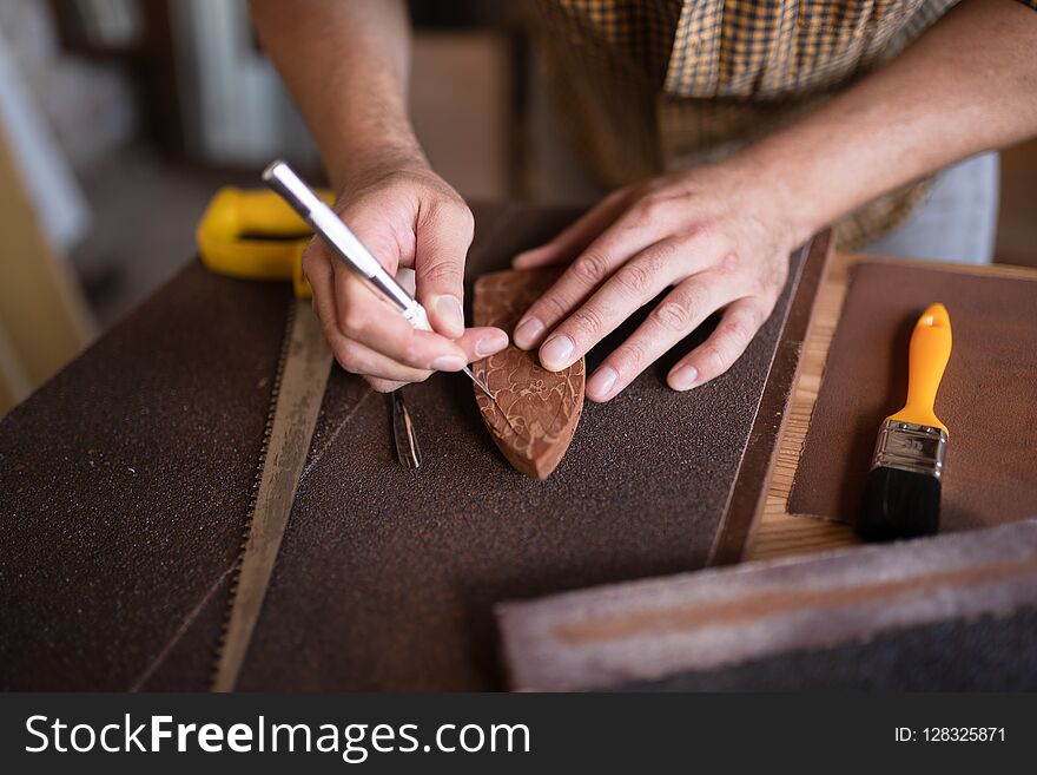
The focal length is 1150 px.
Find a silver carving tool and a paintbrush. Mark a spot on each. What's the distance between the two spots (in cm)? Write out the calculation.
Silver carving tool: at (348, 248), depth ≈ 58.5 cm
Paintbrush: at (911, 444), depth ≈ 61.1 cm
Gap across the image ≈ 31.2 cm
Depth gap = 61.1 - 58.5 = 2.6 cm
Total distance = √(gap across the image² + depth gap²) = √(31.2² + 2.6²) = 31.3 cm
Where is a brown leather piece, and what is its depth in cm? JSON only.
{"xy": [523, 381], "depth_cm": 65.4}
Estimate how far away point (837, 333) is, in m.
0.717
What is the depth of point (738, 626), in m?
0.515
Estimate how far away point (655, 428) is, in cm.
64.7
